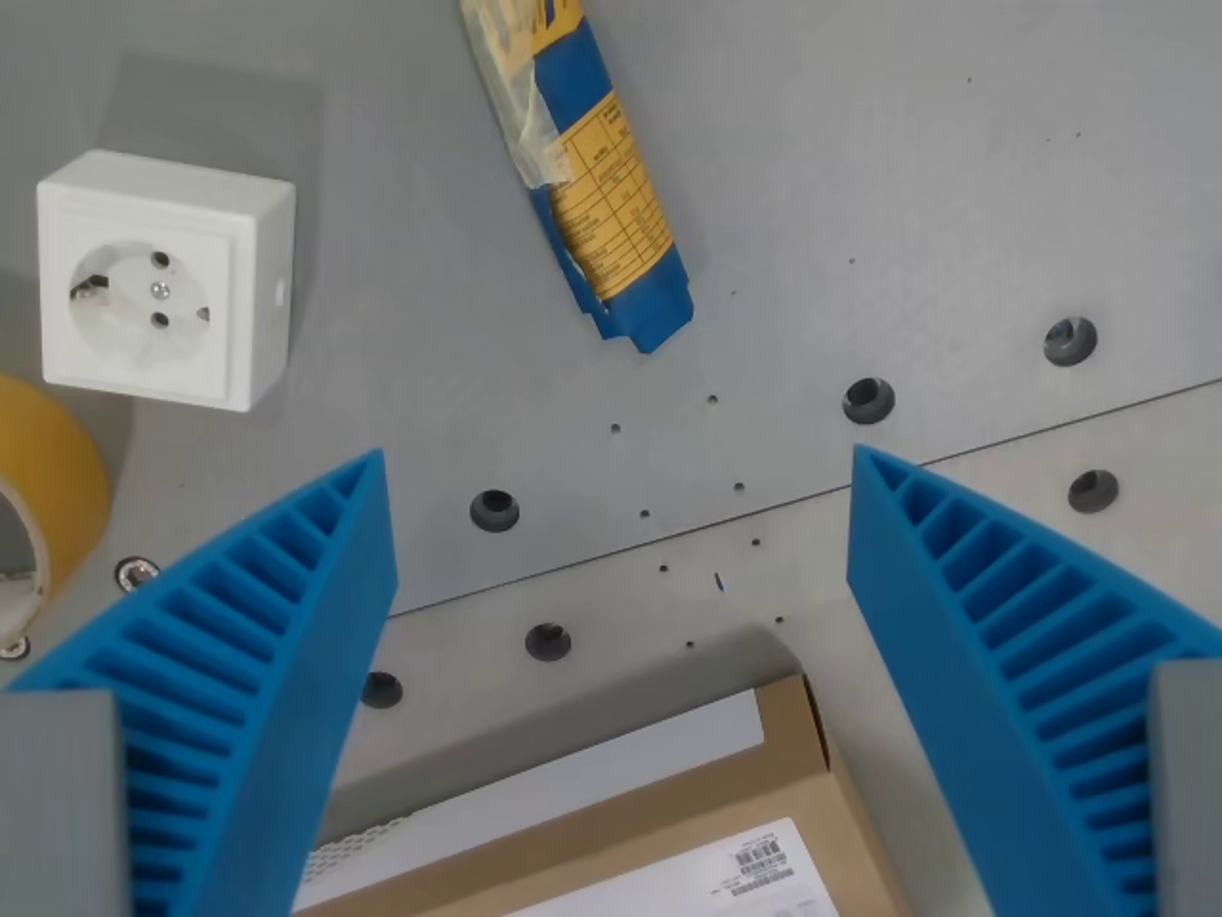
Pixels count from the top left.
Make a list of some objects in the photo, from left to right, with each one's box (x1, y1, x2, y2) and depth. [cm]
- yellow tape roll: [0, 374, 111, 648], 38.5 cm
- white power socket: [38, 151, 296, 411], 35.2 cm
- cardboard box: [296, 676, 909, 917], 40.6 cm

